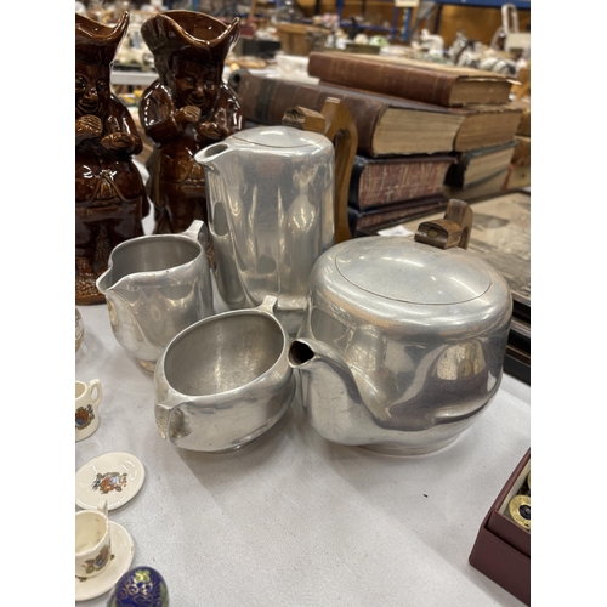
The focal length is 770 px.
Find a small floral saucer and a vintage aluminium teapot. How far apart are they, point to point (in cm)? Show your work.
Small floral saucer: pixel (112, 568), depth ~ 46.0 cm
Vintage aluminium teapot: pixel (403, 339), depth ~ 47.7 cm
Difference across the image ~ 22.2 cm
Depth difference = 47.7 - 46.0 = 1.7 cm
Total distance = sqrt(difference across the image**2 + depth difference**2) = sqrt(22.2**2 + 1.7**2) = 22.3 cm
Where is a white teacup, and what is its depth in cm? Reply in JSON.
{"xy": [92, 540], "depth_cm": 46.6}
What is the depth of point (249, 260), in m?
0.61
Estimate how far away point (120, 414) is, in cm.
57.6
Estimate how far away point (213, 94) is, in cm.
67.8
